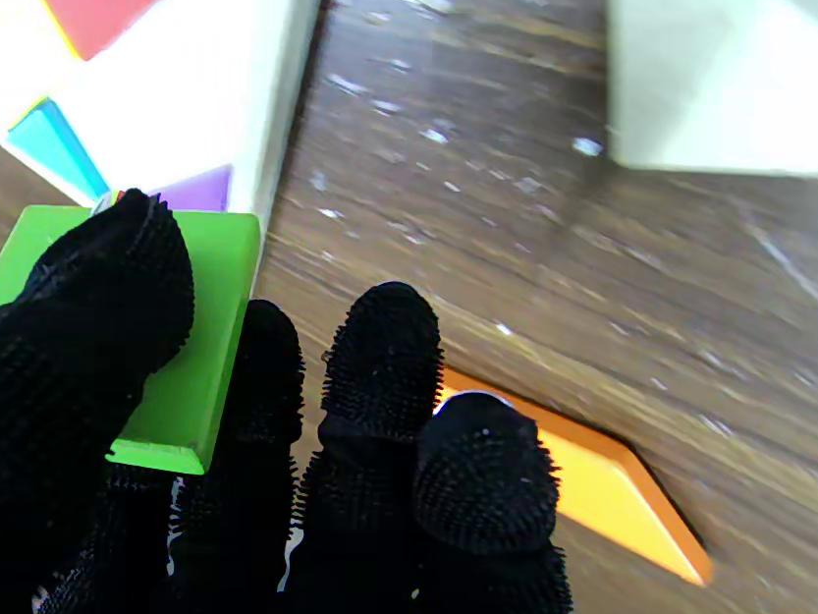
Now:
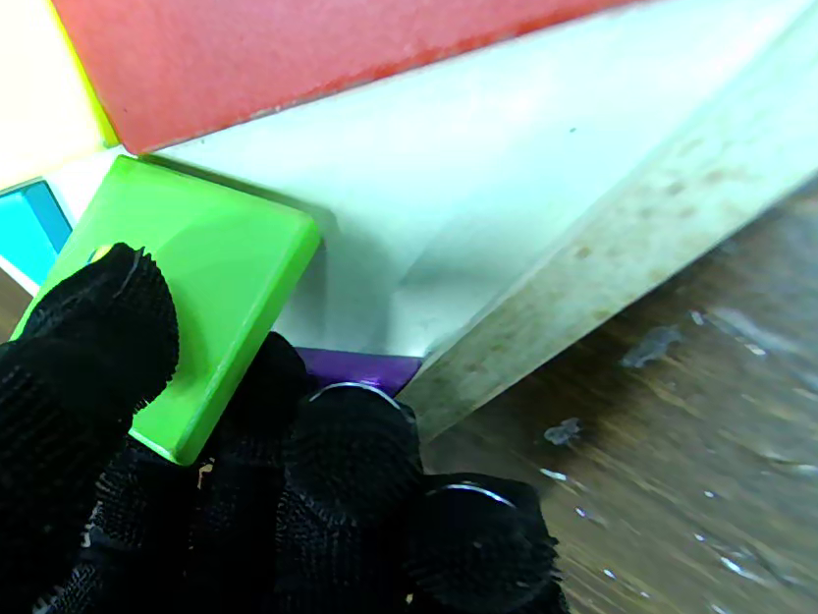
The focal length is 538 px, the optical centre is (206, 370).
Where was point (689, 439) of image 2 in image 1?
[350, 149]
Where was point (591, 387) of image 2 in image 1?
[308, 134]
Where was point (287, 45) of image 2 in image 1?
out of view
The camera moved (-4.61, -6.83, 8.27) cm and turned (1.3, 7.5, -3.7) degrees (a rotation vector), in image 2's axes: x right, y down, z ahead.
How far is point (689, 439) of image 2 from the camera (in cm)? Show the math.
Match in image 1: (350, 149)
Lens distortion: small
With the camera's turn undone = (350, 149) rotated by (-1.3, -7.5, 3.7) degrees = (289, 176)
Parallax in x = 289 - 689 = -400 px
Pixels from centre = 289 - 206 = 83 px
Depth = (focal length * move right - pixels from centre * move ahead) / parallax = (538 * (-4.61) - 83 * 8.27) / (-400) = (-2480.18 - 686.41) / (-400) = -3166.59 / (-400) = 7.9 cm
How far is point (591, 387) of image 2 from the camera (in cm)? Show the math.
Match in image 1: (308, 134)
Lens distortion: small
With the camera's turn undone = (308, 134) rotated by (-1.3, -7.5, 3.7) degrees = (250, 157)
Parallax in x = 250 - 591 = -341 px
Pixels from centre = 250 - 206 = 44 px
Depth = (focal length * move right - pixels from centre * move ahead) / parallax = (538 * (-4.61) - 44 * 8.27) / (-341) = (-2480.18 - 363.88) / (-341) = -2844.06 / (-341) = 8.3 cm
